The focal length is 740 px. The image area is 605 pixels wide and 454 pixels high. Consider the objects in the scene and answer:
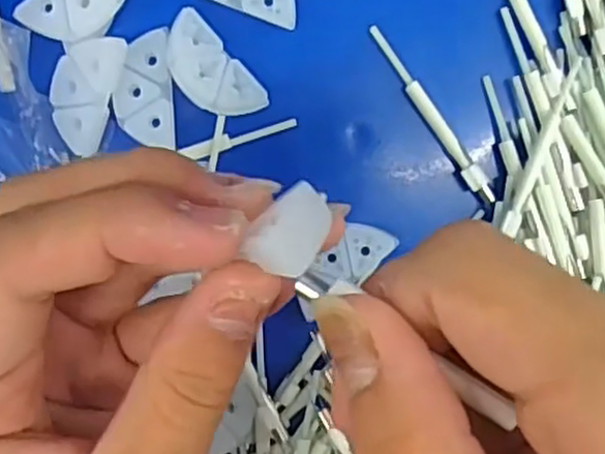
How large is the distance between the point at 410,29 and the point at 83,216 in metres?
0.15

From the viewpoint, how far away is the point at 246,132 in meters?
0.25

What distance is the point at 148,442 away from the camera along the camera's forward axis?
14.3 cm

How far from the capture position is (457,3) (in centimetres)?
25.2

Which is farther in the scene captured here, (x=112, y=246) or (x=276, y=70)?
(x=276, y=70)

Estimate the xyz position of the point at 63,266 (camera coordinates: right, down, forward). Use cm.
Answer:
(-4.3, 0.7, 13.3)

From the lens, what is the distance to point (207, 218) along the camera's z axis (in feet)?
0.44

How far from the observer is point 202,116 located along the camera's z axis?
0.25m

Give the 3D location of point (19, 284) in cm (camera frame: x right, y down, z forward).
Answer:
(-5.2, 1.1, 13.5)

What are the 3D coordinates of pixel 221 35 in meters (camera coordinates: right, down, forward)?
(-0.026, -0.062, 0.244)

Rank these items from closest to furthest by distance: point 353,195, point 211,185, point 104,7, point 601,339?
point 601,339, point 211,185, point 104,7, point 353,195

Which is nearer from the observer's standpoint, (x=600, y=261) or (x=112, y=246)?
(x=112, y=246)

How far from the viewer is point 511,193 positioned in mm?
245

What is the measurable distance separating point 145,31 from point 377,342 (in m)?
0.15

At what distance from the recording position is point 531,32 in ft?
0.82

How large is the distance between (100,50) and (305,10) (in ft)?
0.22

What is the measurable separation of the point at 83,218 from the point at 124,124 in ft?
0.39

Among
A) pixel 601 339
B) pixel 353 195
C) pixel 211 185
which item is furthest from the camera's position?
pixel 353 195

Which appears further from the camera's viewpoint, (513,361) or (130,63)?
(130,63)

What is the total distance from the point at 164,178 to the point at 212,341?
3.3cm

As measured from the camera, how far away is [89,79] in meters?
0.23

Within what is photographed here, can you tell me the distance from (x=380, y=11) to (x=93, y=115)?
0.327 feet

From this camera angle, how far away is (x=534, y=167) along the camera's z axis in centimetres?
24.5
